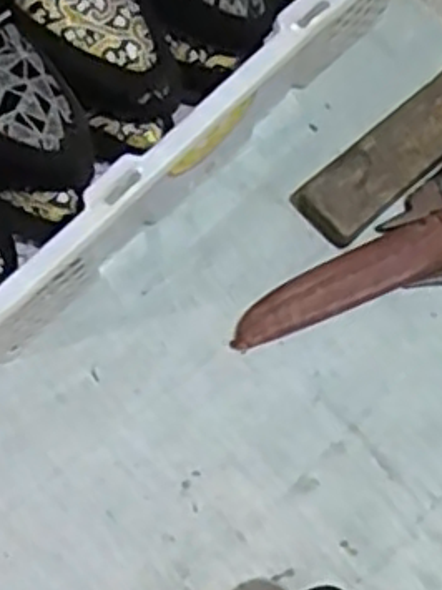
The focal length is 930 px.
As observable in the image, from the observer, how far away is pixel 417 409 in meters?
0.677

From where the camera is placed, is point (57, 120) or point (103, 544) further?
point (103, 544)

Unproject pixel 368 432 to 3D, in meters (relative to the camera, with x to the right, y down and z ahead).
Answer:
(0.107, 0.100, 0.674)

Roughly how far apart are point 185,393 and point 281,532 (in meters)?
0.123

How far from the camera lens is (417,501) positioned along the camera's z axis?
661 mm

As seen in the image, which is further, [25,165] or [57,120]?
[25,165]

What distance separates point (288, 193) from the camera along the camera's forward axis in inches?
28.89

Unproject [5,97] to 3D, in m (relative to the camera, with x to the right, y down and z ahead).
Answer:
(-0.135, -0.125, 0.595)

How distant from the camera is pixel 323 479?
2.188 ft

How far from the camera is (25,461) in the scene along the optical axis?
678 mm

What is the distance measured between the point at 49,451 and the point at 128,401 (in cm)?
6.7

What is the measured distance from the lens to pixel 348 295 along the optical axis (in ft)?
2.290

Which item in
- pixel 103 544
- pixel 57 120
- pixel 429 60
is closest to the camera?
pixel 57 120

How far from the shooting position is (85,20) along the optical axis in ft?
2.001

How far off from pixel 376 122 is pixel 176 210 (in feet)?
0.572

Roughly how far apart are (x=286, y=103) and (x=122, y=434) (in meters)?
0.292

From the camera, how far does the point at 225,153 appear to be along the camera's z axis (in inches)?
28.78

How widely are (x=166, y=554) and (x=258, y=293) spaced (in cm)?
20.3

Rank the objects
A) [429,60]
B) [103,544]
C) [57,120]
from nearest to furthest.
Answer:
1. [57,120]
2. [103,544]
3. [429,60]

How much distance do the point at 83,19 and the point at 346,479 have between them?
0.363m

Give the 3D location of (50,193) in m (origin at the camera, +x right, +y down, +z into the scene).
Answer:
(-0.123, -0.073, 0.683)

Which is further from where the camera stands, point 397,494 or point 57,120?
point 397,494

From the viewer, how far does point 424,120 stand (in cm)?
71.3
